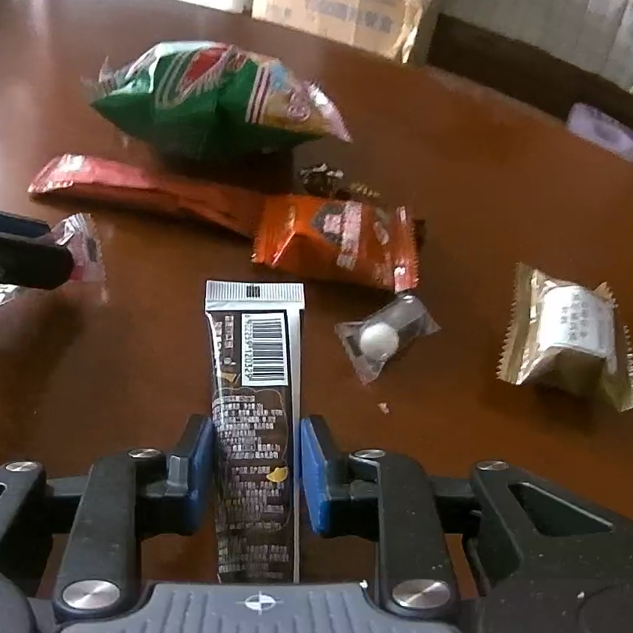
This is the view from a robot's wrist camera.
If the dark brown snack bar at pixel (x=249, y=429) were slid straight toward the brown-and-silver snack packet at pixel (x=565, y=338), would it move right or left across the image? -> Right.
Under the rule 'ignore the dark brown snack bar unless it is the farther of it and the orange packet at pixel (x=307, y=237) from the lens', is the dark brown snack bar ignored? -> Yes.
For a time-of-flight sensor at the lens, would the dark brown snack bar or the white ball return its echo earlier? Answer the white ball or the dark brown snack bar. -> The dark brown snack bar.
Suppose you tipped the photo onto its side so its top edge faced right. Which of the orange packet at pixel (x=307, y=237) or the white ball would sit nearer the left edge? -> The white ball.
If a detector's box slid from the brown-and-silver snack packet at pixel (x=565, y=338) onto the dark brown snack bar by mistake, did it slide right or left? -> Left.
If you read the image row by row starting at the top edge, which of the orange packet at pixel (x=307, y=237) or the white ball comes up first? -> The orange packet.
